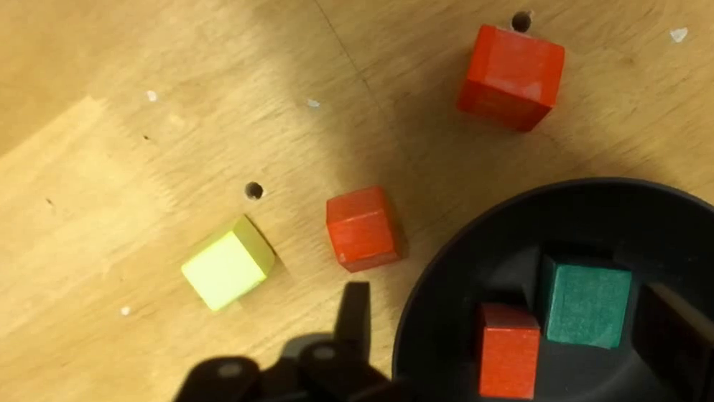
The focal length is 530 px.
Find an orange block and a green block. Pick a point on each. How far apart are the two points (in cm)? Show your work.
Orange block: at (359, 220), depth ≈ 24.4 cm
Green block: at (582, 290), depth ≈ 24.5 cm
Difference in the image plane ≈ 10.9 cm
Depth difference = 24.5 - 24.4 = 0.1 cm
Distance = sqrt(difference in the image plane^2 + depth difference^2) = sqrt(10.9^2 + 0.1^2) = 10.9 cm
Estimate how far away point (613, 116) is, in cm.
26.4
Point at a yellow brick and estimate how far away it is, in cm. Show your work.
Location: (228, 267)
Edge pixels: (195, 288), (264, 239)
Size in pixels = sqrt((264 - 195)^2 + (288 - 239)^2) = 85 px
Physical size ≈ 4.2 cm
Distance = focal length * physical size / size in pixels = 530 * 4.2 / 85 = 26.2 cm
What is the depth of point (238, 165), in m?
0.275
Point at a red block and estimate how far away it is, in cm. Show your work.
Location: (509, 90)
Edge pixels: (469, 66), (557, 93)
Size in pixels = sqrt((557 - 469)^2 + (93 - 66)^2) = 92 px
Physical size ≈ 3.9 cm
Distance = focal length * physical size / size in pixels = 530 * 3.9 / 92 = 22.5 cm
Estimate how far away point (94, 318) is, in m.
0.298
